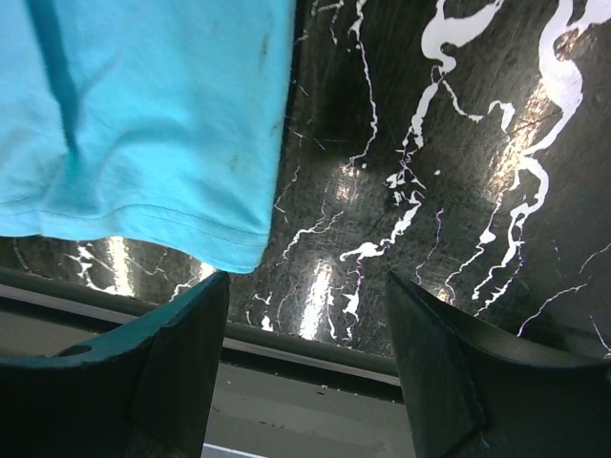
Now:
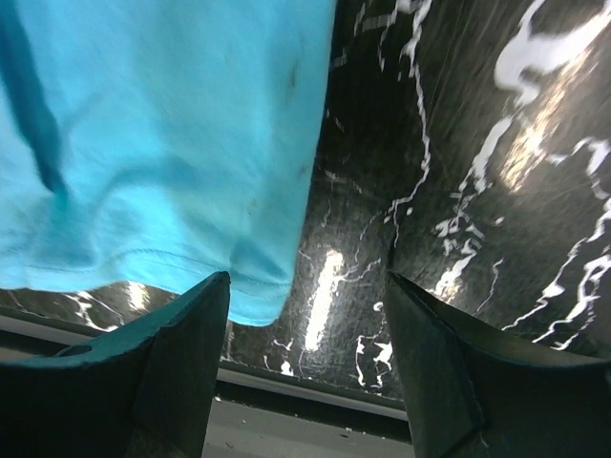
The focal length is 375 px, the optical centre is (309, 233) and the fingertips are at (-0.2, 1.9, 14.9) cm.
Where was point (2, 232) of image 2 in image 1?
[21, 182]
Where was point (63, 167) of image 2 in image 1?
[76, 129]
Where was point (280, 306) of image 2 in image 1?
[259, 255]
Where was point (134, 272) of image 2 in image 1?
[132, 226]
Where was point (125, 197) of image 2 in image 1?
[128, 154]
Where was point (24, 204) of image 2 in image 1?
[44, 158]
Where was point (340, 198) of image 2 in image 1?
[307, 155]
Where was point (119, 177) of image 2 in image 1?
[123, 137]
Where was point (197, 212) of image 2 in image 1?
[188, 168]
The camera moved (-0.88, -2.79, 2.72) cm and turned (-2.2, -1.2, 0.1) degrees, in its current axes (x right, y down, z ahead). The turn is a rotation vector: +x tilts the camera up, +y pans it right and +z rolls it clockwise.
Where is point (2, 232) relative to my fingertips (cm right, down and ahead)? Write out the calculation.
Match in image 1: (21, 182)
Lens distortion: small
Corrected for the turn = (21, 182) rotated by (2.2, 1.2, -0.1) degrees = (32, 169)
Disparity in y = 169 - 232 = -63 px
Pixels from centre = 169 - 233 = -64 px
Depth = (focal length × move down - pixels from centre × move ahead) / disparity = (375 × (-2.79) - (-64) × 2.72) / (-63) = (-1046.25 - (-174.08)) / (-63) = -872.17 / (-63) = 13.8 cm
Right of the camera = (x - centre x) × depth / focal length = (2 - 309) × 13.8 / 375 = -11.3 cm
Down from the camera = (y - centre y) × depth / focal length = (232 - 233) × 13.8 / 375 = 0.0 cm
Offset = (right, down, depth) - fingertips = (-11.3, 0.0, 13.8) - (-0.2, 1.9, 14.9) = (-11.1, -1.9, -1.1) cm
Would the fingertips close on that exact spot? no
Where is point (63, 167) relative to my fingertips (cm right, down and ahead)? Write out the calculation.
Match in image 1: (76, 129)
Lens distortion: small
Corrected for the turn = (76, 129) rotated by (2.2, 1.2, -0.1) degrees = (84, 115)
Disparity in y = 115 - 167 = -52 px
Pixels from centre = 115 - 233 = -118 px
Depth = (focal length × move down - pixels from centre × move ahead) / disparity = (375 × (-2.79) - (-118) × 2.72) / (-52) = (-1046.25 - (-320.96)) / (-52) = -725.29 / (-52) = 13.9 cm
Right of the camera = (x - centre x) × depth / focal length = (63 - 309) × 13.9 / 375 = -9.1 cm
Down from the camera = (y - centre y) × depth / focal length = (167 - 233) × 13.9 / 375 = -2.4 cm
Offset = (right, down, depth) - fingertips = (-9.1, -2.4, 13.9) - (-0.2, 1.9, 14.9) = (-8.9, -4.3, -1.0) cm
Would the fingertips close on that exact spot? no
